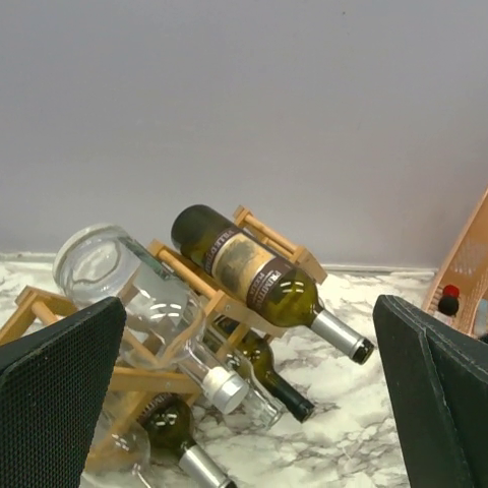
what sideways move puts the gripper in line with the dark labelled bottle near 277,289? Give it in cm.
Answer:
right 1.6cm
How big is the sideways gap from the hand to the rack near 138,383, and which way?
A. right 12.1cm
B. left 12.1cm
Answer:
B. left 12.1cm
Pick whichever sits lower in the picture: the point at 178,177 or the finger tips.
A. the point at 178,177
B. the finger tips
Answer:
B. the finger tips
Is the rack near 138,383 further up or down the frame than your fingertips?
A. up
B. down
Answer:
B. down
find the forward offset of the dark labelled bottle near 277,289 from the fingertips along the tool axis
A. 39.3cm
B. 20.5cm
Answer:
B. 20.5cm
